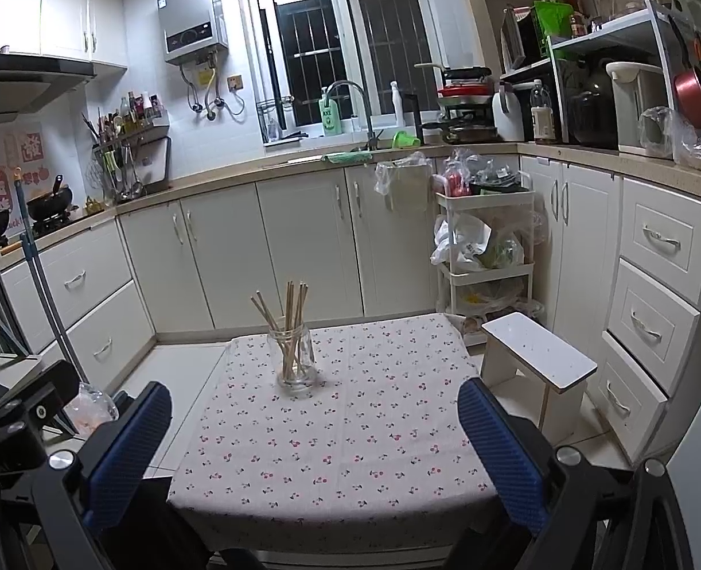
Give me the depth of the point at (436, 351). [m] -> 0.70
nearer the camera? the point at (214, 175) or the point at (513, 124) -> point at (513, 124)
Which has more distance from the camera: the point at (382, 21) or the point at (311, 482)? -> point at (382, 21)
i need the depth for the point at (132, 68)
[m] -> 1.60
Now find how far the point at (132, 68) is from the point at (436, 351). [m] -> 2.32
